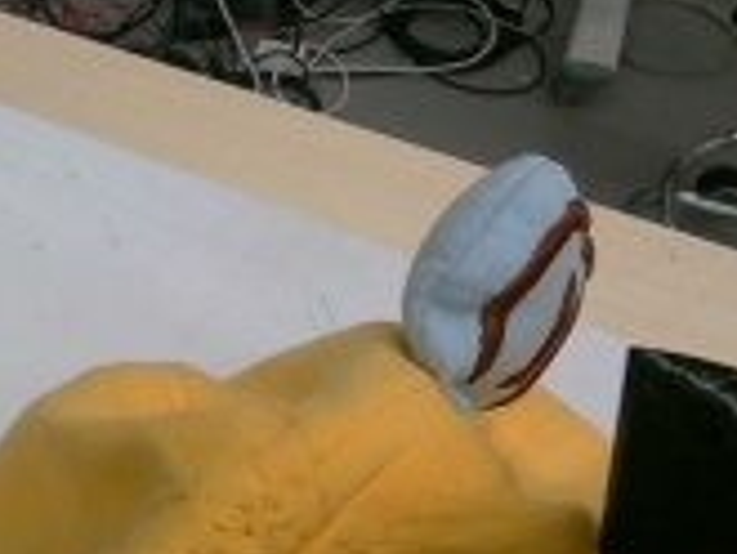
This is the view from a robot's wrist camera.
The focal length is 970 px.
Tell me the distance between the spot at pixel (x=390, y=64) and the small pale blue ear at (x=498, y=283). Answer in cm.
distance from the spot at pixel (x=390, y=64) to the small pale blue ear at (x=498, y=283) is roughly 146.7 centimetres
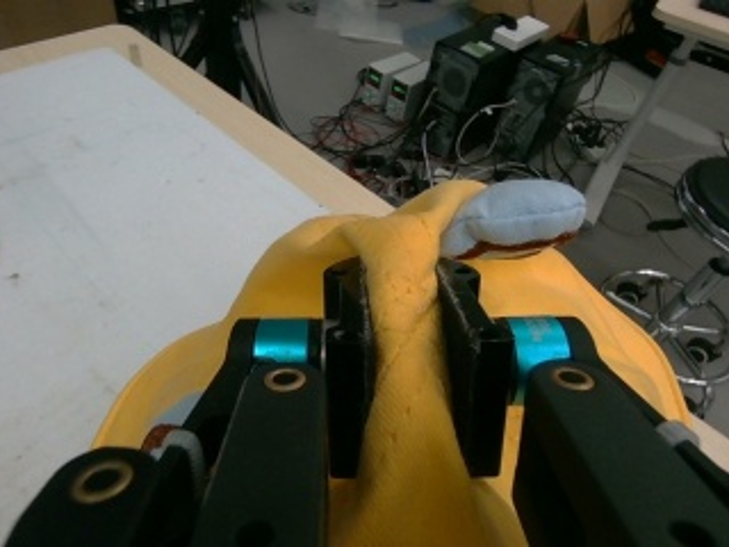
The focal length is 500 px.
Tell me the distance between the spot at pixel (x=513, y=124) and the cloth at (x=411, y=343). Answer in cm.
distance from the spot at pixel (x=513, y=124) to the cloth at (x=411, y=343) is roughly 172.6 centimetres
